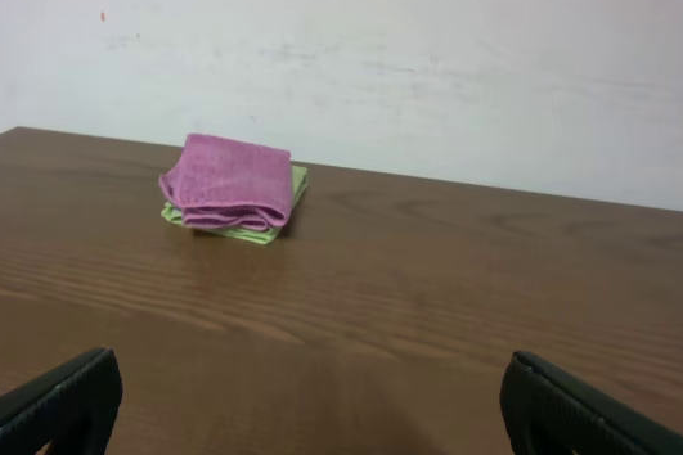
Check the distance from my fingertips to the yellow-green cloth located at column 260, row 237. In cm, please. 34.7 centimetres
gripper has to go left to reach the purple cloth located at column 229, row 187? Answer yes or no. yes
What distance separates the purple cloth located at column 229, row 187 from the camera? In cm, please. 42.0 centimetres
